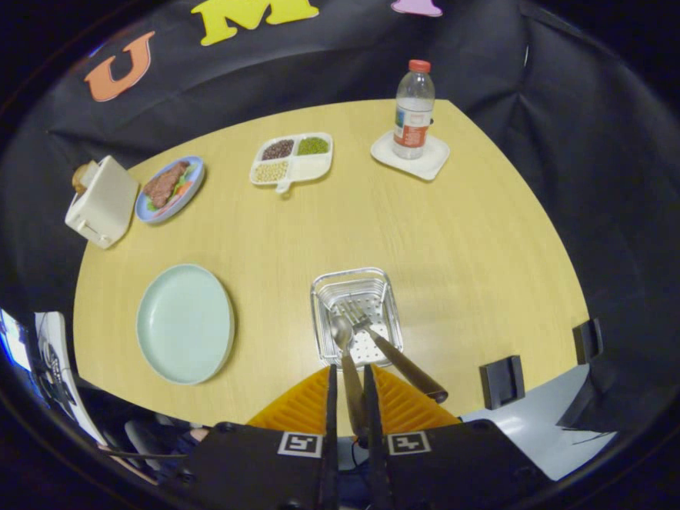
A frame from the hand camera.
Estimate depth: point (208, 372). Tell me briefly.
Roughly 26.9cm from the viewpoint.

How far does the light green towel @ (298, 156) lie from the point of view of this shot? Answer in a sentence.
This photo doesn't show any light green towel.

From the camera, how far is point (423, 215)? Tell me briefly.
36.6cm or so.

